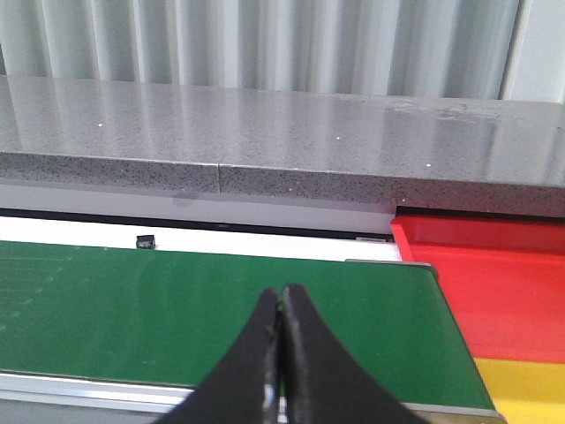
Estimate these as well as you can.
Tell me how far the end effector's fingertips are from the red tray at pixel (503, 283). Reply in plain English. Estimated at 44.7 cm.
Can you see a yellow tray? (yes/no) Yes
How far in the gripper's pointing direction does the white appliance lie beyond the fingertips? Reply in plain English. This photo doesn't show any white appliance.
